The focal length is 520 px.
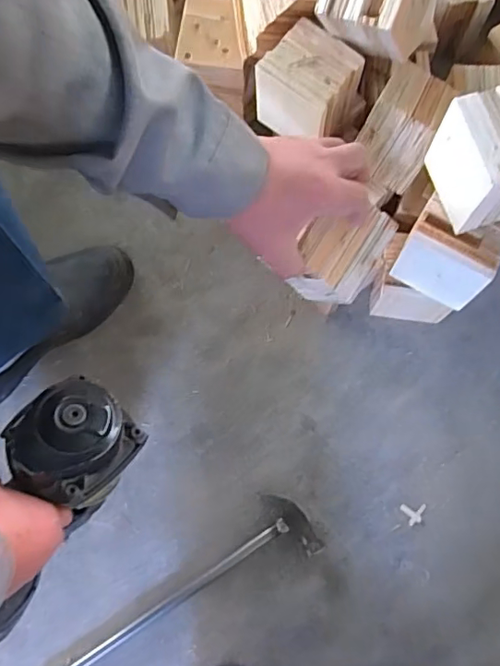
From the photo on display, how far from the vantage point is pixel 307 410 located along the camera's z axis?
0.65m

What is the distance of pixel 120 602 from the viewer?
61.1 centimetres

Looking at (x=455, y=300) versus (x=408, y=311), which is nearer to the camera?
(x=455, y=300)

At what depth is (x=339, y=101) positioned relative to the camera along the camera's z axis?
601 millimetres

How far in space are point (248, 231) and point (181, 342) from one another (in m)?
0.28

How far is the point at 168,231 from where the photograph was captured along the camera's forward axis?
0.72m

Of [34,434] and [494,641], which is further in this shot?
[494,641]

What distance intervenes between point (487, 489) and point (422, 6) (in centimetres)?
55.9

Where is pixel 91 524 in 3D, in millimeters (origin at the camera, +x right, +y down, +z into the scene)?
(-194, 236, 631)

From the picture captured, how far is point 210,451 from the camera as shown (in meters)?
0.65

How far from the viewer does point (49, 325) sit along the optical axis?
60.1cm

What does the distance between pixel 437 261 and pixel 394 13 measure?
0.803ft

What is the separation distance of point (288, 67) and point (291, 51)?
0.070 feet

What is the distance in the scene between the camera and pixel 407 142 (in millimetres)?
563

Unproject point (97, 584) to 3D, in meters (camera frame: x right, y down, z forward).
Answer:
(-0.184, 0.304, 0.617)

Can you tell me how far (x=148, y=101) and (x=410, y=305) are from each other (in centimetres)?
45.9

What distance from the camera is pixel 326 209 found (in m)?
0.43

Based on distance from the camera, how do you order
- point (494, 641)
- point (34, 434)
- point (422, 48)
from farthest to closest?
point (422, 48) → point (494, 641) → point (34, 434)

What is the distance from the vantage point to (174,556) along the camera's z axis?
616mm

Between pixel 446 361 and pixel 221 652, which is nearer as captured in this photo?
pixel 221 652

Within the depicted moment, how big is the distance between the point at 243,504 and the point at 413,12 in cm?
58.0

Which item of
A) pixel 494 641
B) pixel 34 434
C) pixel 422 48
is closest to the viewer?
pixel 34 434

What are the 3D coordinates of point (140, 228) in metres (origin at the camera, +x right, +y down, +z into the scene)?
(-0.149, -0.142, 0.718)
